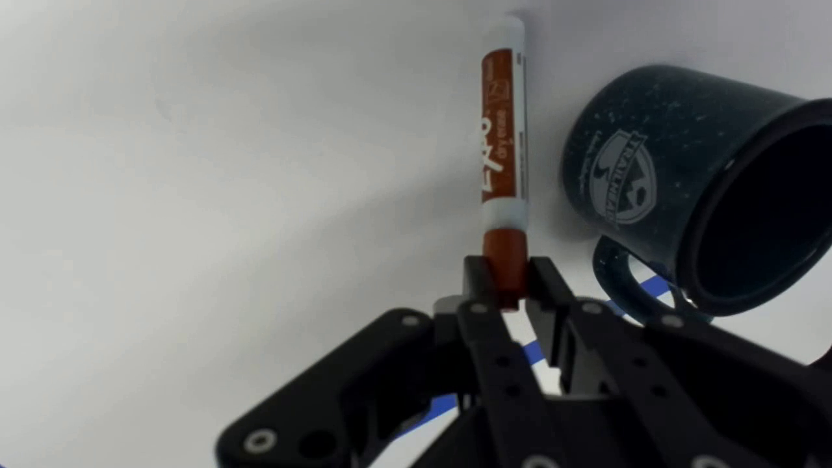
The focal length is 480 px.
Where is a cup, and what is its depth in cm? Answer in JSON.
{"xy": [675, 169], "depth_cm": 19.4}
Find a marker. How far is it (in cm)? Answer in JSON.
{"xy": [502, 129], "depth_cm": 17.9}
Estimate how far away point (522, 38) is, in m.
0.197
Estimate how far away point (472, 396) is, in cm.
10.7
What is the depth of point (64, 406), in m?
0.232
